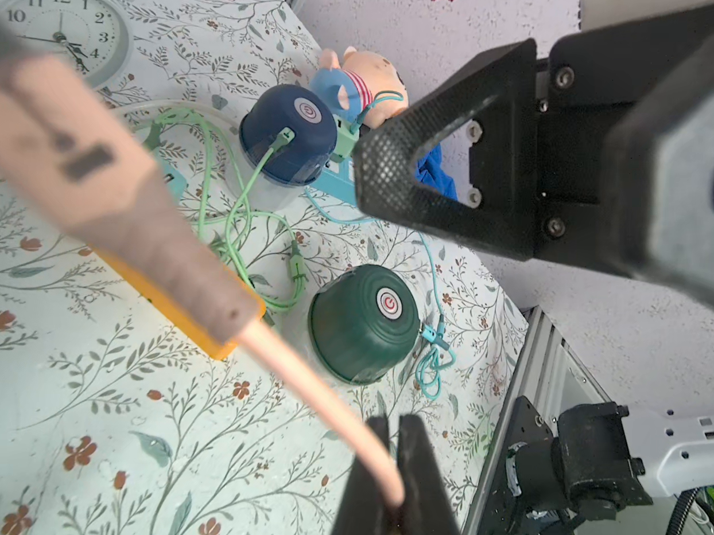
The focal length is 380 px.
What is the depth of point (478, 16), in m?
0.613
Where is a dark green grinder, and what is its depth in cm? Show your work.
Position in the image: (363, 315)
Opposite edges: (317, 355), (411, 294)
Apparent size = sqrt((411 - 317)**2 + (355 - 294)**2) = 112 px
Real size ~ 8.9 cm
Depth = focal length * real size / apparent size = 380 * 8.9 / 112 = 30.2 cm
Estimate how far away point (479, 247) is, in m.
0.132
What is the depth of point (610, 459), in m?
0.371
